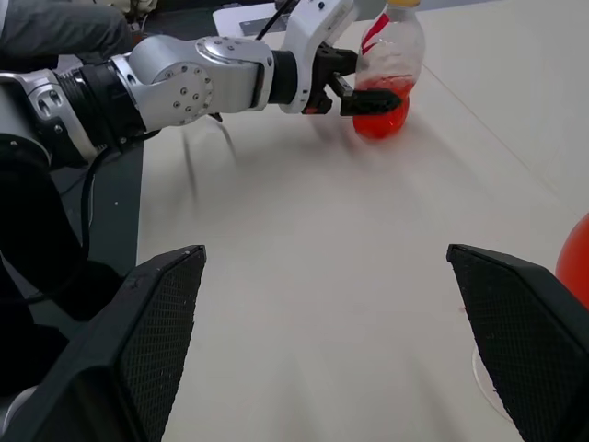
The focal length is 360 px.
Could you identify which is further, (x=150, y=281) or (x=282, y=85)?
(x=282, y=85)

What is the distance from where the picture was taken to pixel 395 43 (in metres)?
0.327

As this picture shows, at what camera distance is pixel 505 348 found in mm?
78

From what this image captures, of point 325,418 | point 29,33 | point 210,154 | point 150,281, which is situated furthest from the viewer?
point 29,33

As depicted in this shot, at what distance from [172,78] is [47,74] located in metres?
0.089

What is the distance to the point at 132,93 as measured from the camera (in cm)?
26.8

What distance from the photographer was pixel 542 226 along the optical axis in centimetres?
30.1

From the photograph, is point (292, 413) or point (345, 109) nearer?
point (292, 413)

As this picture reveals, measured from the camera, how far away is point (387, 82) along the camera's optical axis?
13.63 inches

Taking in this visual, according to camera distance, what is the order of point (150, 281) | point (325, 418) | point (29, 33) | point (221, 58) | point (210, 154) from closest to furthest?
point (150, 281)
point (325, 418)
point (221, 58)
point (210, 154)
point (29, 33)

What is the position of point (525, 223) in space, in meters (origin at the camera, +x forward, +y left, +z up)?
(0.305, -0.197, -0.003)

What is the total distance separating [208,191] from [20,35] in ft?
3.762

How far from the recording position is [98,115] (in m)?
0.267

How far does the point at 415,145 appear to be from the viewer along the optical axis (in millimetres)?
378

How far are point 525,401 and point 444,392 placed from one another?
6.77 inches

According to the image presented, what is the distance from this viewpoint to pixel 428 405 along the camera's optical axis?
0.218 meters

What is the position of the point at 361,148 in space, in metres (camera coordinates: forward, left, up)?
(0.380, -0.073, 0.075)

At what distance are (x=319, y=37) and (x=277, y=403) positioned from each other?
11.00 inches

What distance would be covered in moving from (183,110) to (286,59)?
0.101m

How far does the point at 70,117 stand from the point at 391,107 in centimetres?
27.7

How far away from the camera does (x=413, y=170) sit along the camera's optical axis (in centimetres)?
35.4

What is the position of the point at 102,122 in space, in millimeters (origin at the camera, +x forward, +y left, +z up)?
(271, 142, 73)

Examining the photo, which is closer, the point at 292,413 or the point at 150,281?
the point at 150,281
